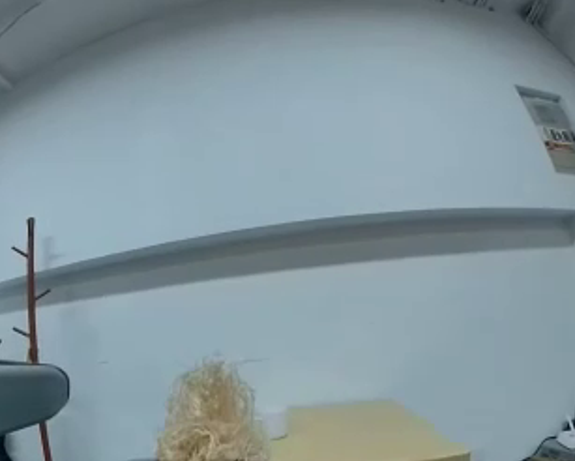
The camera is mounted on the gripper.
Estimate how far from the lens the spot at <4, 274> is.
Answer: 98.8 cm
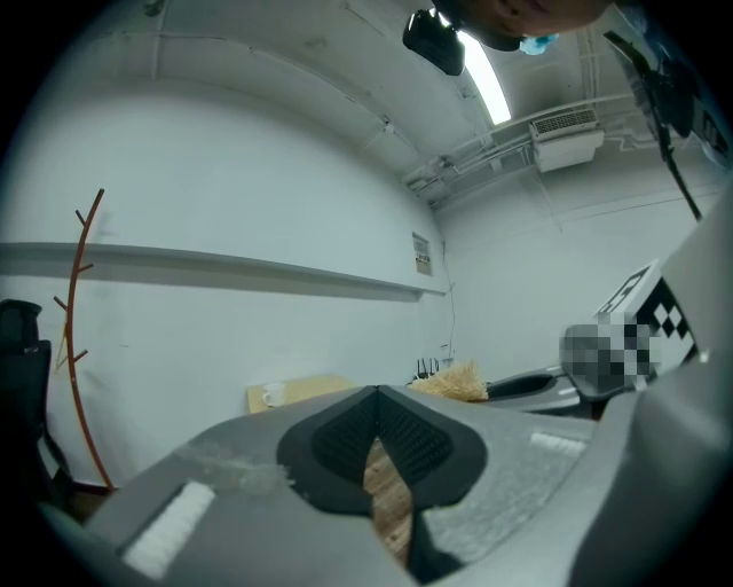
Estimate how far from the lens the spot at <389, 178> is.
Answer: 189.6 cm
